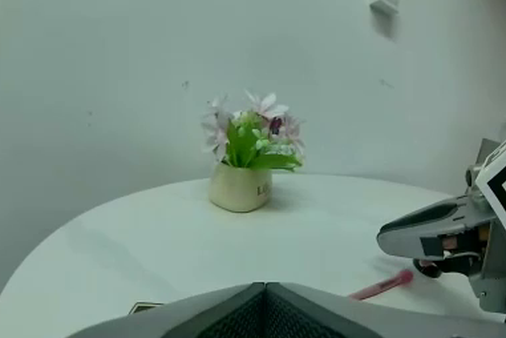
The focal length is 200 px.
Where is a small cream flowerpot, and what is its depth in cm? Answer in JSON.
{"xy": [237, 189], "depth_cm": 32.6}
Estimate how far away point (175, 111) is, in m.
0.440
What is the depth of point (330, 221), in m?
0.346
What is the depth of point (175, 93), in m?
0.424
